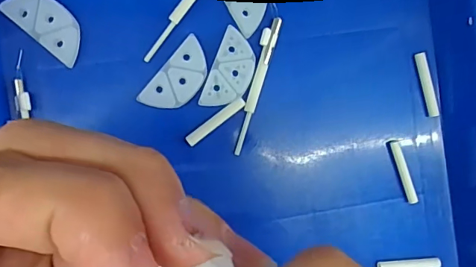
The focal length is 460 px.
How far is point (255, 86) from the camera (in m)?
0.222
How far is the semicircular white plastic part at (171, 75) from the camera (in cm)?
21.7
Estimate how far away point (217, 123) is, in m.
0.220
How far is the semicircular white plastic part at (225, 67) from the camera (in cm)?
22.0
